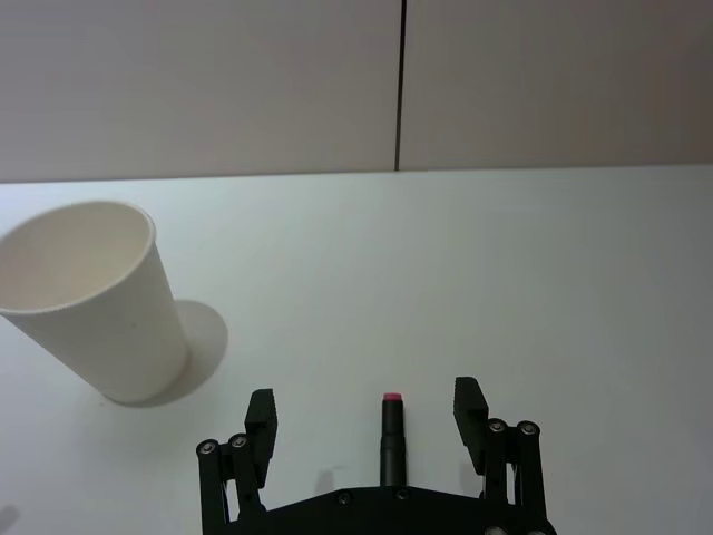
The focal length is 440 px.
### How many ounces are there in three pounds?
There are 48 ounces in three pounds.

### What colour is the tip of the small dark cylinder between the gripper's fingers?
The tip is pinkish red.

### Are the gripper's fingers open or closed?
The gripper's fingers are open, with a wide gap between them.

### Say the depth of the white paper cup seen at (95, 302). Reply in plain English.
Estimated at 20.0 cm.

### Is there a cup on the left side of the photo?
Yes, there is a cup on the left side.

